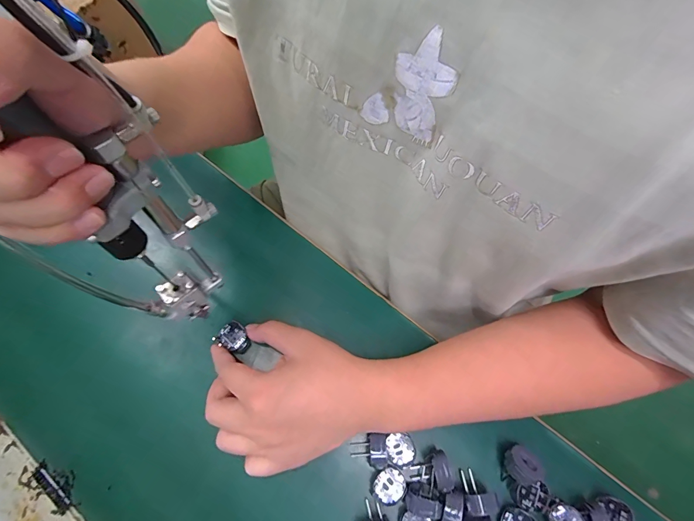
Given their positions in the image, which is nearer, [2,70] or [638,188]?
[2,70]

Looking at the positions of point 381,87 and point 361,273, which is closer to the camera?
point 381,87

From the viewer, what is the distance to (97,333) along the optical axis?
0.357 m

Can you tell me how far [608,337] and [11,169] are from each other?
377mm

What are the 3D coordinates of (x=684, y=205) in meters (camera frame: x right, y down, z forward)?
(0.155, -0.025, 0.165)

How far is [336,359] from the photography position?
28.8cm

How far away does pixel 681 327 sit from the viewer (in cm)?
22.0

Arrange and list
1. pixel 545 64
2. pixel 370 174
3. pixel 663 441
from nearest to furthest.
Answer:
pixel 545 64 < pixel 370 174 < pixel 663 441

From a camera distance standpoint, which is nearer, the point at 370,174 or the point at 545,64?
the point at 545,64

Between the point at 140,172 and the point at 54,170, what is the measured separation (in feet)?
0.153

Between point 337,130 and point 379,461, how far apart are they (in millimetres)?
260

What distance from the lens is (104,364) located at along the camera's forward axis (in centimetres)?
34.0

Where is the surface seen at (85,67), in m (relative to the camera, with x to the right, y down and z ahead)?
(-0.100, -0.074, 0.137)

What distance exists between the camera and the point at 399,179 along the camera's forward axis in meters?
0.260

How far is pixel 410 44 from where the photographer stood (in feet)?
0.627

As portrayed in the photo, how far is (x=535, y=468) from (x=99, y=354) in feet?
1.317

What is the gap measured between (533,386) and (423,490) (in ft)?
0.404

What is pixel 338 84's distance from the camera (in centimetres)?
23.2

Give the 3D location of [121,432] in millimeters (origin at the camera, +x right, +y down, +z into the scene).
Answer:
(-196, 150, 312)

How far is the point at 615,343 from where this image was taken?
28.1 cm

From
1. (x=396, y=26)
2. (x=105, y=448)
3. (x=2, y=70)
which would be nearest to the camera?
(x=2, y=70)

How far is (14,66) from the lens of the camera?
117 millimetres

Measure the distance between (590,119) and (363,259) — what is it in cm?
22.9
